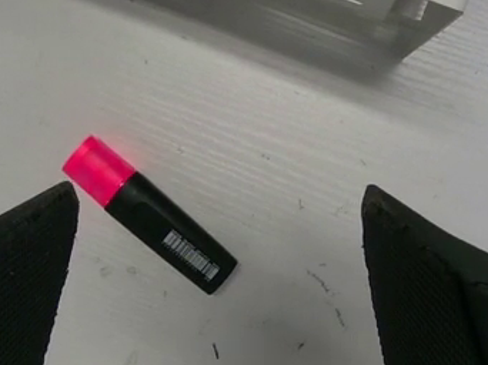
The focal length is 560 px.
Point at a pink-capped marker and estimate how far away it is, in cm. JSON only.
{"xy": [141, 207], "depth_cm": 29.1}
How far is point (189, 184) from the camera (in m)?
0.304
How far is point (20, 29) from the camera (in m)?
0.315
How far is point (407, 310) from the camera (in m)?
0.109
